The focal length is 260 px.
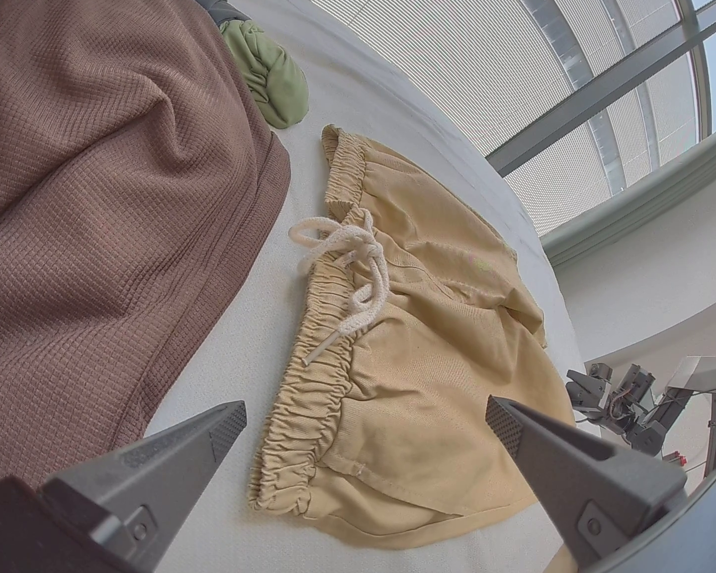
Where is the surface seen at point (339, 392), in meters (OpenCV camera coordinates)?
(-0.009, 0.051, 0.118)

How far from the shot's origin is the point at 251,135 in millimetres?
156

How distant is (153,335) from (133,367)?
0.015 metres

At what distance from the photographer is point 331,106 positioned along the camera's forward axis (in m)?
0.284

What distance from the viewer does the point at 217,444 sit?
2.74 inches

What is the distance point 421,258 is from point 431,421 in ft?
0.463

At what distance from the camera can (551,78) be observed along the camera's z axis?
2.699ft

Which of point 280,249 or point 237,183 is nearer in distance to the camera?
point 237,183

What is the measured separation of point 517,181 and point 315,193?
1573 mm

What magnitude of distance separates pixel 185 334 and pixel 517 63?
150.4 centimetres

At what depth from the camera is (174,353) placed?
0.303 feet

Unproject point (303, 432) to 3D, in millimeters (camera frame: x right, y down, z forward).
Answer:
(-24, 64, 102)

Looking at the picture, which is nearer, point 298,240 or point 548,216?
point 298,240

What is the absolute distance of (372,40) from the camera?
2.715 ft

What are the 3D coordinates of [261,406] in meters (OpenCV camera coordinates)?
(-0.047, 0.059, 0.116)

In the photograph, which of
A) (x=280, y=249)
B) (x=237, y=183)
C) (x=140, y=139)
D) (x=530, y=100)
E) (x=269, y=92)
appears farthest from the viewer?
(x=530, y=100)

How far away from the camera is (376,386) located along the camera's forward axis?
0.128m

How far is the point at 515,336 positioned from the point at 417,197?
0.204 meters

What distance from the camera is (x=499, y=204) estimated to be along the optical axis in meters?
0.740

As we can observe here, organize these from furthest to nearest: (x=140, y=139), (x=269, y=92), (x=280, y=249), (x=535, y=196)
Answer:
(x=535, y=196) > (x=269, y=92) > (x=280, y=249) > (x=140, y=139)

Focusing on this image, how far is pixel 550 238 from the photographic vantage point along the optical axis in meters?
1.535

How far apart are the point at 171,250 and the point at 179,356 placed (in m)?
0.047

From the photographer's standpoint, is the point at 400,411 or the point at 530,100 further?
the point at 530,100
